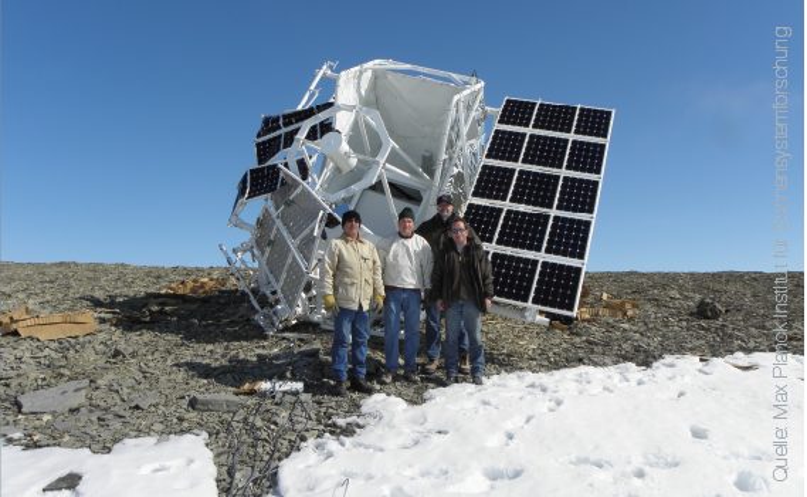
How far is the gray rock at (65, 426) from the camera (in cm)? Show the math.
Endpoints: (53, 426), (77, 426)
True size ≈ 27.9 cm
Apparent size = 77 - 53 = 24 px
Focal length ≈ 500 px
Distance from the camera = focal length · true size / apparent size = 500 · 27.9 / 24 = 581.2 cm
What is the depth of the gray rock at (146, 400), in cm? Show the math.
Endpoints: (131, 407), (157, 391)
True size ≈ 41.1 cm
Apparent size = √((157 - 131)² + (407 - 391)²) = 31 px
Distance from the camera = focal length · true size / apparent size = 500 · 41.1 / 31 = 662.9 cm
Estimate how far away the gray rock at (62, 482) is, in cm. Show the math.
Endpoints: (42, 490), (82, 476)
True size ≈ 39.5 cm
Apparent size = √((82 - 42)² + (490 - 476)²) = 42 px
Distance from the camera = focal length · true size / apparent size = 500 · 39.5 / 42 = 470.2 cm
